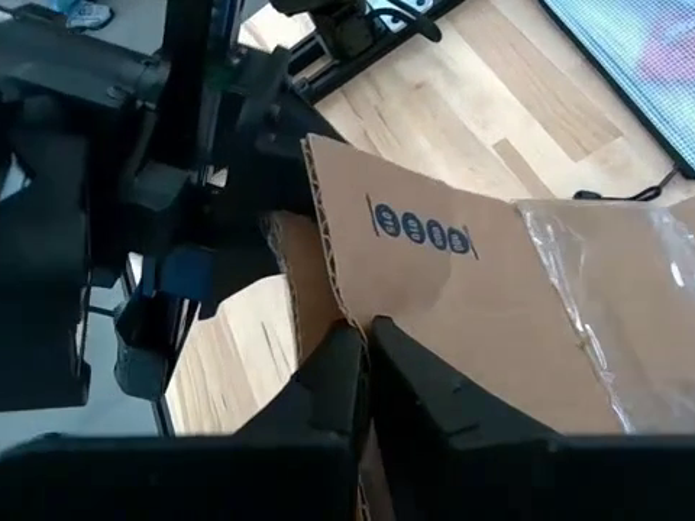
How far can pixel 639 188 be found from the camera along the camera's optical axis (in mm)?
377

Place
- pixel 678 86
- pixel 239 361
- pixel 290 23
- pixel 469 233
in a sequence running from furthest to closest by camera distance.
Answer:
pixel 290 23 > pixel 239 361 > pixel 678 86 > pixel 469 233

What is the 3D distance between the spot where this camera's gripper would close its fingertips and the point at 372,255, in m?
0.021

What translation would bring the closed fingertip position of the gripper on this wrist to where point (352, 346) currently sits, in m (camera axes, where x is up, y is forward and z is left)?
(0.003, -0.022, 0.004)

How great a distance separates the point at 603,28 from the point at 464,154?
15.4 centimetres

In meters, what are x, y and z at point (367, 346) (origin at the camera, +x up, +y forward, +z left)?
(-0.017, 0.094, -0.004)

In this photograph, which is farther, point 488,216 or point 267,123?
point 488,216

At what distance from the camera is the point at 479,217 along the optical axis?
0.161 meters

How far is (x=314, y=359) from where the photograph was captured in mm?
81

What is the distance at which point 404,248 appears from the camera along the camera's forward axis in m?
0.125

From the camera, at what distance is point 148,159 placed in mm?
120

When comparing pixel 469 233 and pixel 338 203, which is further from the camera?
pixel 469 233

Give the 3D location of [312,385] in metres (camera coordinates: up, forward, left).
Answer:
(-0.019, 0.071, 0.005)

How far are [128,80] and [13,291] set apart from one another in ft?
0.187

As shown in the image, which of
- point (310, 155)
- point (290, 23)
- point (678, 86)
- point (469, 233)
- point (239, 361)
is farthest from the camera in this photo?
point (290, 23)

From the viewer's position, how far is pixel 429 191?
143 millimetres

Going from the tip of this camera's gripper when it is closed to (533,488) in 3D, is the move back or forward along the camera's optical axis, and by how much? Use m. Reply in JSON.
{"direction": "back", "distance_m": 0.070}

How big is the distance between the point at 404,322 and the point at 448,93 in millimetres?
401

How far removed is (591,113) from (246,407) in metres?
0.406

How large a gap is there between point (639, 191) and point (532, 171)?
0.081 m

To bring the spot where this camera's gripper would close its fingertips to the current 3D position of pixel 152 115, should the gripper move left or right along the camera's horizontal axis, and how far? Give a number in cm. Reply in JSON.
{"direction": "left", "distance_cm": 5.3}

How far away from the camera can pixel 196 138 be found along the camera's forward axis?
0.123 metres

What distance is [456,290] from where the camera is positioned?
0.447ft

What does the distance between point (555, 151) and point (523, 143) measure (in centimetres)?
2.7

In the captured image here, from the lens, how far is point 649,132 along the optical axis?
38.6 centimetres

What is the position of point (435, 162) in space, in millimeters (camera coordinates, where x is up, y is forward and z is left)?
(92, 449, -82)

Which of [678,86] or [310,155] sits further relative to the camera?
[678,86]
